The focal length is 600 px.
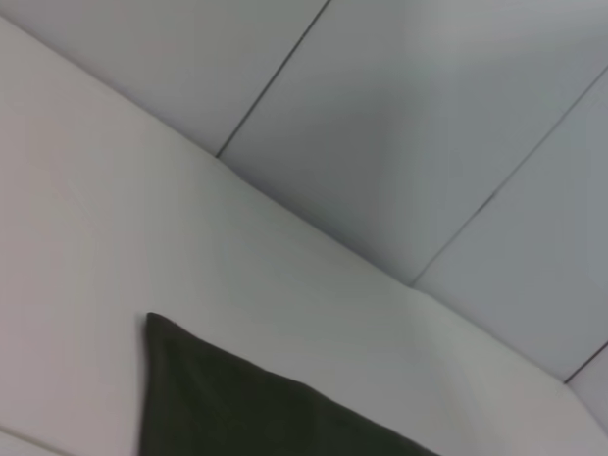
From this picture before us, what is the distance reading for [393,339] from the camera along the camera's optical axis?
2.264 ft

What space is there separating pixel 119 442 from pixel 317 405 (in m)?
0.185

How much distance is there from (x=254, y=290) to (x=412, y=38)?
435mm

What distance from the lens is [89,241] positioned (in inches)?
17.32

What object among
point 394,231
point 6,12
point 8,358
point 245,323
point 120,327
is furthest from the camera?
point 394,231

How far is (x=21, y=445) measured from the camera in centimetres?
26.5

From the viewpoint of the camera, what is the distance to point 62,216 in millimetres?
444

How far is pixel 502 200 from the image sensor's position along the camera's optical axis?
0.904 m

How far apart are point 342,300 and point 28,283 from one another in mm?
397

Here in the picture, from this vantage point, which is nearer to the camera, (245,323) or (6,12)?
(245,323)

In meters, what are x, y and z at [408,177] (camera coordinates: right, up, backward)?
(0.152, 0.075, -0.876)

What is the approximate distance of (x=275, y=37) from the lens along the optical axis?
779 millimetres

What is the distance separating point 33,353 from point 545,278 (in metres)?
0.837

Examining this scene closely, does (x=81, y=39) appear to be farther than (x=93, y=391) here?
Yes

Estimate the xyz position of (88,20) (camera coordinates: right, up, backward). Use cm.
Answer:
(-26.8, 25.9, -74.6)

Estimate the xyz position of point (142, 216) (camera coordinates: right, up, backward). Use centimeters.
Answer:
(-14.4, 1.1, -53.2)

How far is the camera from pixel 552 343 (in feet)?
3.342

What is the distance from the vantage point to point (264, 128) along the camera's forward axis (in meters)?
0.827

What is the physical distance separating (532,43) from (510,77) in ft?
0.164

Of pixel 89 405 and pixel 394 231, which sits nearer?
pixel 89 405

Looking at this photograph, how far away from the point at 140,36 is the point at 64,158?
29.8cm

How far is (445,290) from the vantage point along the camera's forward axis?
3.149 ft

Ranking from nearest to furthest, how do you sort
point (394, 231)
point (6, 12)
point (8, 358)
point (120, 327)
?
point (8, 358), point (120, 327), point (6, 12), point (394, 231)
